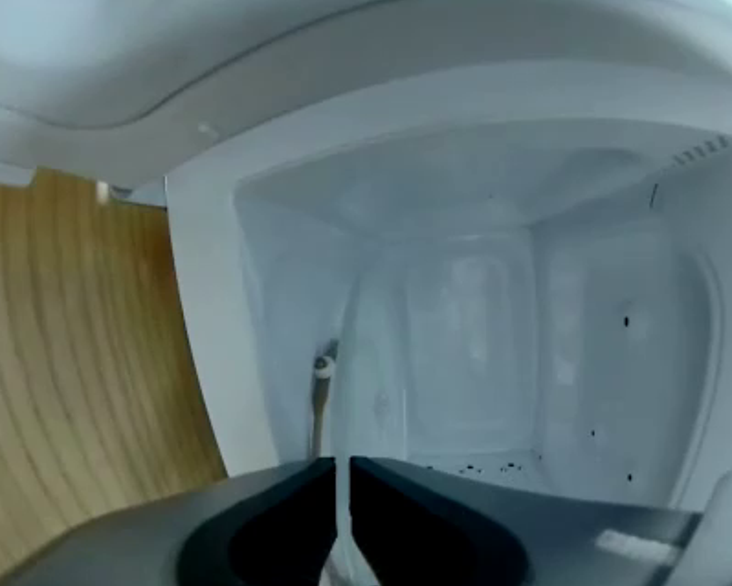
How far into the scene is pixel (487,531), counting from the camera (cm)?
About 4.7 cm.
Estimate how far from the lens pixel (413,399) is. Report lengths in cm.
About 27.4 cm.
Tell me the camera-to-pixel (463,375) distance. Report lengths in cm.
About 26.9 cm.
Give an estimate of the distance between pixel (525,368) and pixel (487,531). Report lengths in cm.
About 25.0 cm.
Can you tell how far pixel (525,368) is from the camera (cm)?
About 25.8 cm.
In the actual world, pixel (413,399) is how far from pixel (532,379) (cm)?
About 12.5 cm.
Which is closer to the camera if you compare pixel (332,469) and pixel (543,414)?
Pixel (332,469).
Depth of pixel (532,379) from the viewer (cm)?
About 25.7 cm.
